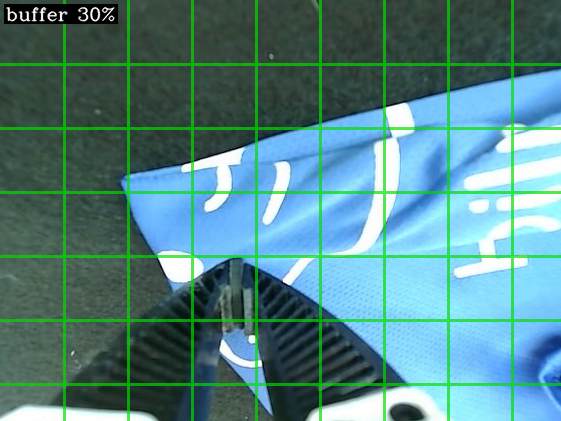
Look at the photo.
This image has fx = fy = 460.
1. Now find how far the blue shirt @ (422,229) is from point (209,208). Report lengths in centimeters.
6.4 centimetres
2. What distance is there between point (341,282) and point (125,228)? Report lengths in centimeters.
6.9 centimetres
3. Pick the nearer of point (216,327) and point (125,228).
Point (216,327)
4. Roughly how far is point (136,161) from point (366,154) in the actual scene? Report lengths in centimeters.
6.3 centimetres
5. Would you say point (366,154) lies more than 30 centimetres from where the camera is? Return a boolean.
False
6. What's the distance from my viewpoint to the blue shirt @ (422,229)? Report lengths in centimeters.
13.9 centimetres
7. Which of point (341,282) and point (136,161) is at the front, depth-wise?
Point (136,161)
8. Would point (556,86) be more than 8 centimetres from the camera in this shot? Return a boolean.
True
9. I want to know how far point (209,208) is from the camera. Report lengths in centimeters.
13.2 centimetres
